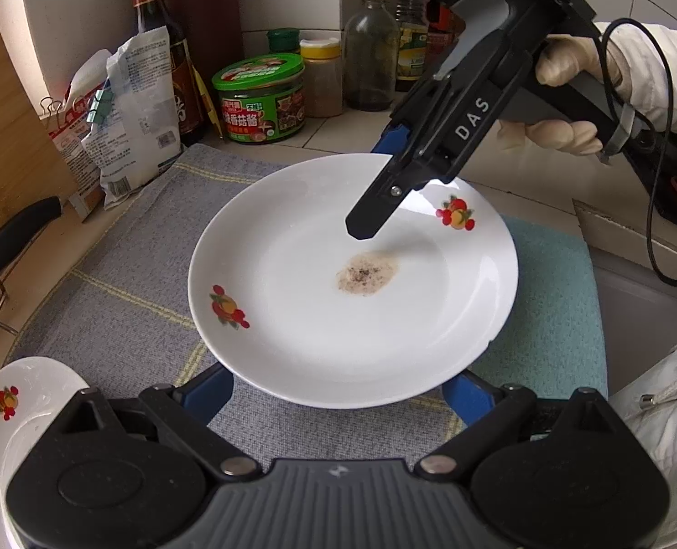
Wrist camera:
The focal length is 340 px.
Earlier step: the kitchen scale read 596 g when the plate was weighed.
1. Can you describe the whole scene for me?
A white plate decorated with small red fruit designs sits in the middle of the view, with a dirty patch near its centre and a black gripper at the near edge. Another black gripper marked "DAS" reaches in from the upper right, held by a gloved hand. Grey and teal cloths lie on the counter, with jars, bottles and packets along the back.
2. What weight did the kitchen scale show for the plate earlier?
The scale showed 596 g.
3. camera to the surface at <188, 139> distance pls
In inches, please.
14
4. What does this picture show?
Black grippers are positioned around a white plate with a brownish smudge in its middle, above cloths on a kitchen counter.
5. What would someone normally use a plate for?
A plate is normally used for serving and eating food.
